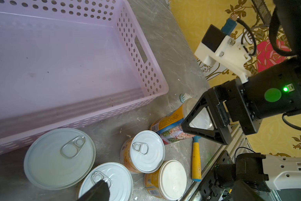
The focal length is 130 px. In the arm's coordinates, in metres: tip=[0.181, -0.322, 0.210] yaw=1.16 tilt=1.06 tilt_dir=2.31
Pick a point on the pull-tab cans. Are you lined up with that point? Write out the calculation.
Pull-tab cans: at (144, 151)
Where the gripper would land if lowered vertically: (112, 185)
Error right in the image ≈ 0.050 m
Error up in the image ≈ 0.053 m
Image right, in the arm's axes = (cos(yaw), sin(yaw)) = (cos(1.16), sin(1.16)) = (0.399, 0.917)
Image up, in the arm's axes = (-sin(yaw), cos(yaw)) = (-0.917, 0.399)
Move = error right * image right + error up * image up = 0.050 * (0.399, 0.917) + 0.053 * (-0.917, 0.399) = (-0.029, 0.067) m
Goal = tip + move = (0.181, -0.322) + (-0.029, 0.067) = (0.152, -0.255) m
Length of the move = sqrt((-0.029)^2 + 0.067^2) = 0.073 m
Lined up (within 0.02 m)? 0.073 >= 0.02, so no
